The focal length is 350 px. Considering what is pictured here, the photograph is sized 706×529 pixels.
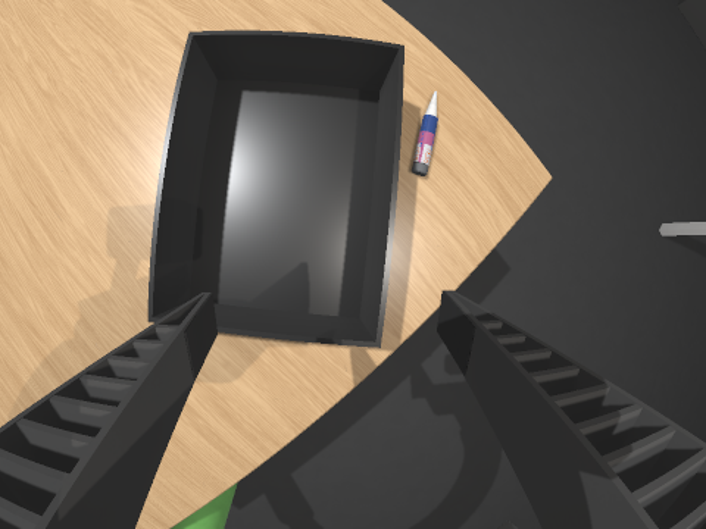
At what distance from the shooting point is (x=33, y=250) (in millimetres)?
280

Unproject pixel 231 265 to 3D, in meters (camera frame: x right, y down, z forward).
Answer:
(-0.110, 0.001, 0.307)

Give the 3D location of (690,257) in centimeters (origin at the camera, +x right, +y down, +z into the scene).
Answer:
(161.9, -3.1, 114.7)

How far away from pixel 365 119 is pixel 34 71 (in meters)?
0.424

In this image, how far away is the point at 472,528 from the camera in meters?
1.066

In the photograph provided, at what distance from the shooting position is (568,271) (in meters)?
1.044

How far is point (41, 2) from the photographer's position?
254 mm

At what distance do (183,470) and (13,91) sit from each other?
1.711ft

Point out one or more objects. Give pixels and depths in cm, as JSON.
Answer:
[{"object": "bin", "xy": [281, 184], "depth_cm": 30.9}, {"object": "marker", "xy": [425, 138], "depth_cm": 31.1}]

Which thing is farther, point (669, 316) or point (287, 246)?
point (669, 316)

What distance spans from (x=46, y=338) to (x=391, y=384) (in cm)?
87.9

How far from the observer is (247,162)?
30.4cm

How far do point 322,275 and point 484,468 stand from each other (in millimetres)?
1132

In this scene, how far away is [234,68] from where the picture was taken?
27.3cm

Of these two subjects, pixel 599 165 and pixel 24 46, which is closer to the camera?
pixel 24 46

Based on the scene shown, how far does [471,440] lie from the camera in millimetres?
1033

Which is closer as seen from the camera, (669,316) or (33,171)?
(33,171)

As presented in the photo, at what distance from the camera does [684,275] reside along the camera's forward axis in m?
1.144
